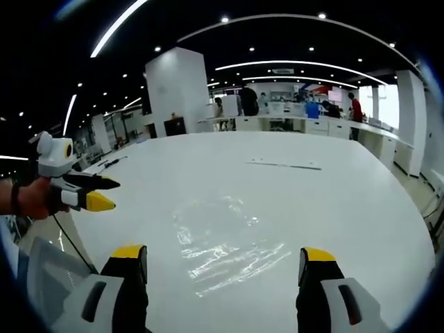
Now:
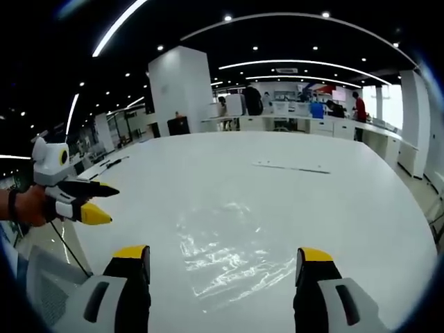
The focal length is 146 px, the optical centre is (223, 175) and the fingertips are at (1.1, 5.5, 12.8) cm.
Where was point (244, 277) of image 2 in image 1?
[237, 263]
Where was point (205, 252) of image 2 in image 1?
[200, 240]
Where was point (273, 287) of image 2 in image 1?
[264, 272]
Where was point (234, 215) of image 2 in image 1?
[228, 208]
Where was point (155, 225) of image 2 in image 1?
[152, 219]
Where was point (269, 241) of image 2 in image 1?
[263, 232]
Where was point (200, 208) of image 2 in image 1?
[196, 201]
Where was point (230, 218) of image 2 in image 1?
[225, 210]
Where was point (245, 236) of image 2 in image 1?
[240, 227]
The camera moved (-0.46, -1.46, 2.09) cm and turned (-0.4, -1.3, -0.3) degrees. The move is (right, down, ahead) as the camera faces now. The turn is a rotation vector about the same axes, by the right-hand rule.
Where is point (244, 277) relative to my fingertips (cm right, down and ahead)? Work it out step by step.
In image 1: (237, 263)
Lens distortion: too large to triangulate
Depth by eye ≈ 18.2 cm
Right of the camera ≈ 3.2 cm
Down from the camera ≈ 15.7 cm
From the fingertips = (right, down, depth) − fingertips = (3.2, 15.7, 18.2) − (1.1, 5.5, 12.8) = (2.1, 10.2, 5.4) cm
Is that point where the fingertips would close? no
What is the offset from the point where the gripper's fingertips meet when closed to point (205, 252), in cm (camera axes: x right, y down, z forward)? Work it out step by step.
In image 1: (200, 240)
Lens distortion: too large to triangulate
Depth by eye ≈ 23.6 cm
Right of the camera ≈ -3.3 cm
Down from the camera ≈ 13.8 cm
From the fingertips = (right, down, depth) − fingertips = (-3.3, 13.8, 23.6) − (1.1, 5.5, 12.8) = (-4.4, 8.3, 10.8) cm
Is that point where the fingertips would close? no
